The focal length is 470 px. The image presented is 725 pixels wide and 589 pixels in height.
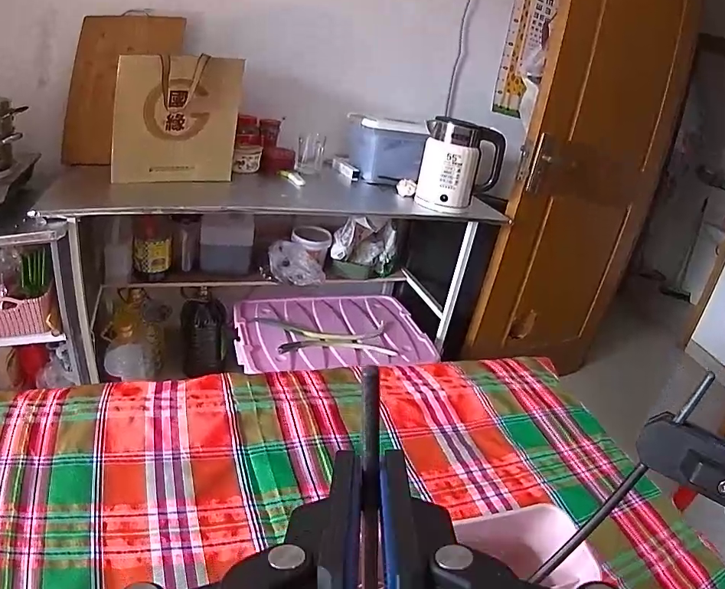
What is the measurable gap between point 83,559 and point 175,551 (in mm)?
79

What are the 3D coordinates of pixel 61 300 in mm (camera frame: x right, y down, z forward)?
(-693, -3, 926)

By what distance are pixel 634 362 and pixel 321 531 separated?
2605 mm

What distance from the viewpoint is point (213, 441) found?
0.419 meters

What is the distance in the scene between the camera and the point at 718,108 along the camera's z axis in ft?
8.510

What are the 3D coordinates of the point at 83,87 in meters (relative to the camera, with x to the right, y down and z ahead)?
(-0.777, -0.600, 1.059)

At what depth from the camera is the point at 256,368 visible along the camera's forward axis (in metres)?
1.147

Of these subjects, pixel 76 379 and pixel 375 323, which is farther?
pixel 375 323

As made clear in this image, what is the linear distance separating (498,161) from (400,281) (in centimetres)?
58.3

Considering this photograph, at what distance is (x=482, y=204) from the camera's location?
1321mm

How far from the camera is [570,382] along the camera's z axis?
192.8cm

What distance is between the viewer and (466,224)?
128.9 centimetres

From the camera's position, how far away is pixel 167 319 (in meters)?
1.446

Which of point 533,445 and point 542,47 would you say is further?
point 542,47

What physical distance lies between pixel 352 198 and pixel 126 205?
552mm

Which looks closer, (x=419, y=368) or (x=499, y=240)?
(x=419, y=368)

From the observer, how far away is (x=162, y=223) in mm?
1267

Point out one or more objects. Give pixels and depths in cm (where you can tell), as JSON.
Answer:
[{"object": "black chopstick", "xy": [370, 420]}, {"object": "pink utensil holder", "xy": [538, 541], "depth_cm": 24.8}, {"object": "kettle", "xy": [454, 165], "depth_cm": 114.6}, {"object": "purple bin lid", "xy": [332, 330], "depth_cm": 134.4}, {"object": "paper bag", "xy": [175, 121], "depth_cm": 102.1}, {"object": "wooden door", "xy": [601, 112], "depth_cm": 125.5}]
